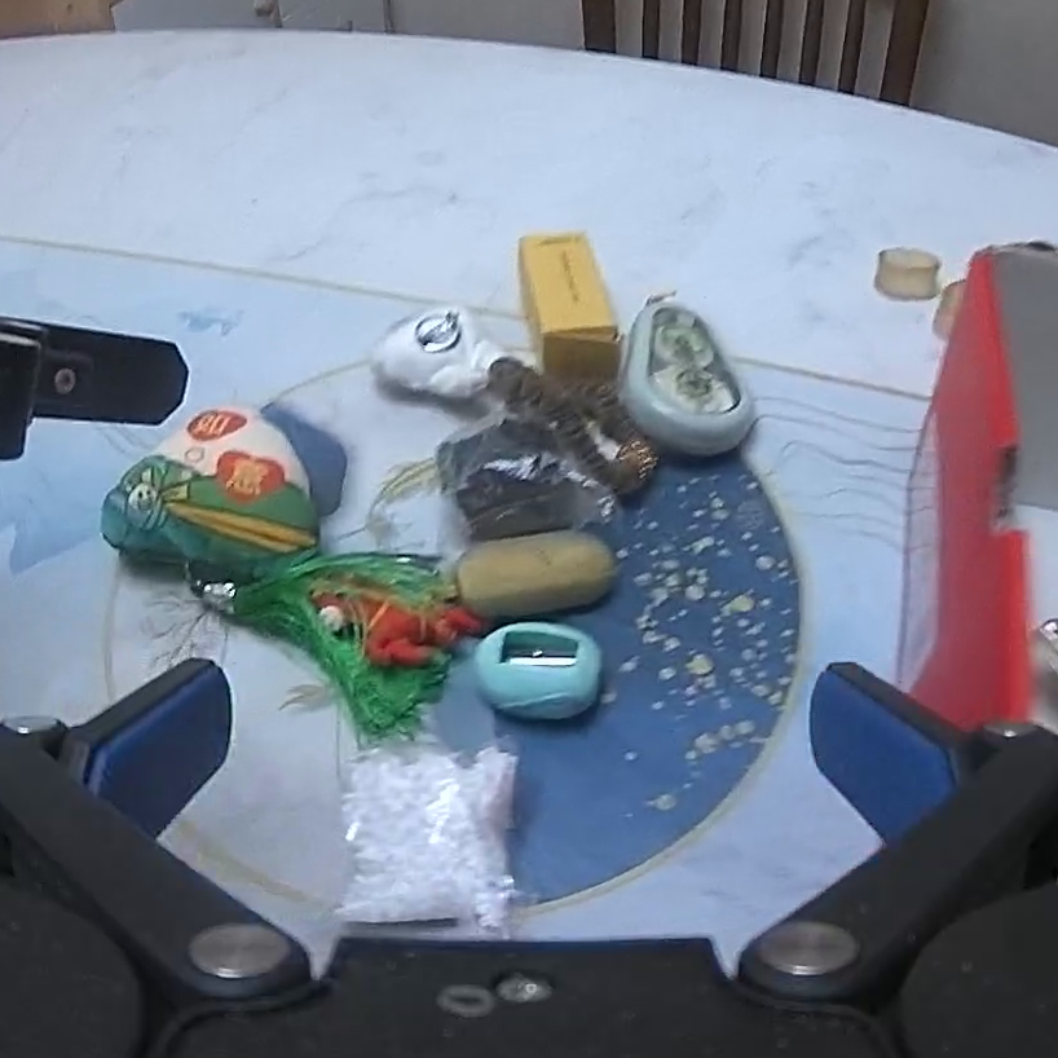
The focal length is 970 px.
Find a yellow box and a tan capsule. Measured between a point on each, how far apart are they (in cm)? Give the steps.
Yellow box: at (568, 304), depth ~ 39.4 cm
Tan capsule: at (536, 576), depth ~ 31.4 cm
Difference in the image plane ~ 10.2 cm
Depth difference = 39.4 - 31.4 = 8.0 cm
Straight-line distance = sqrt(difference in the image plane**2 + depth difference**2) = sqrt(10.2**2 + 8.0**2) = 13.0 cm
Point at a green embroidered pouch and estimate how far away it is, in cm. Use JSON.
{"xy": [219, 498], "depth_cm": 31.8}
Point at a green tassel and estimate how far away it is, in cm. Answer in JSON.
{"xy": [367, 627], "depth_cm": 30.4}
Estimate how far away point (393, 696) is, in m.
0.299
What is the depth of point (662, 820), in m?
0.270
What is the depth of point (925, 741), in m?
0.097
